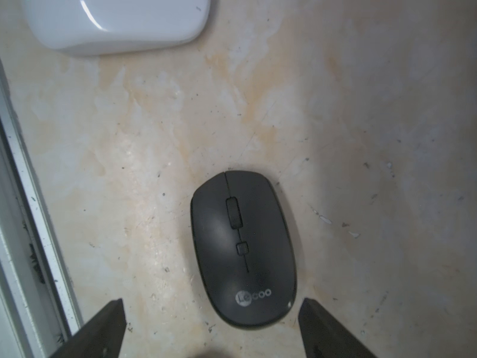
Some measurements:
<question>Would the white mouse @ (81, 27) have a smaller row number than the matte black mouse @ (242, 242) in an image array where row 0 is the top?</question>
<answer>yes</answer>
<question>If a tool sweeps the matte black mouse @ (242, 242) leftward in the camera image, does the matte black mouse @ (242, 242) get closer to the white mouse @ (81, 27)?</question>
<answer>yes</answer>
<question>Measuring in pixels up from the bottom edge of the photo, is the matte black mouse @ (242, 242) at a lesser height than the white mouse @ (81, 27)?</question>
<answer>yes</answer>
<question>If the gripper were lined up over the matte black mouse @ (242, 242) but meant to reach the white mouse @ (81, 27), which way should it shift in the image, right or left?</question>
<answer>left</answer>
